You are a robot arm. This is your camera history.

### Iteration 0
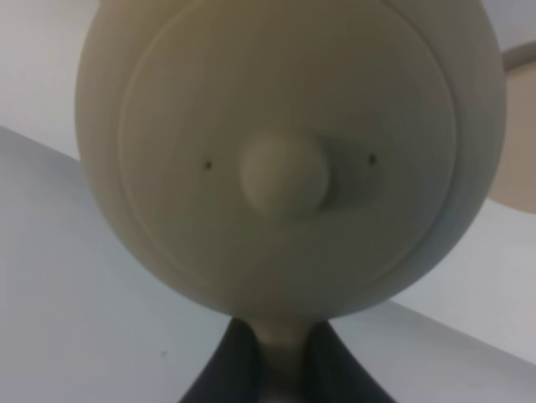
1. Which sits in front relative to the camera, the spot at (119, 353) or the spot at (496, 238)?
spot at (496, 238)
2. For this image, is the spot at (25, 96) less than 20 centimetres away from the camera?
no
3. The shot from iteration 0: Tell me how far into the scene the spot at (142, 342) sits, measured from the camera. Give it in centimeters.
41.3

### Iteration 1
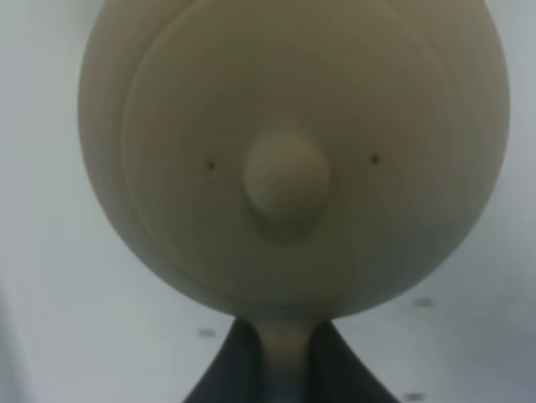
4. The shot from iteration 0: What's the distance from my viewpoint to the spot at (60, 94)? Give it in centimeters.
32.3
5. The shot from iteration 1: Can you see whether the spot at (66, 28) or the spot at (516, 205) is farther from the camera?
spot at (66, 28)
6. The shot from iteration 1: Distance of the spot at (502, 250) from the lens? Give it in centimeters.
22.9
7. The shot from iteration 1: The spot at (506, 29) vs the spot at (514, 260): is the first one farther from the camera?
no
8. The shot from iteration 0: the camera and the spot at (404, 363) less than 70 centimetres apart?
yes
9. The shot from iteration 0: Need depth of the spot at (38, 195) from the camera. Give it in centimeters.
38.8
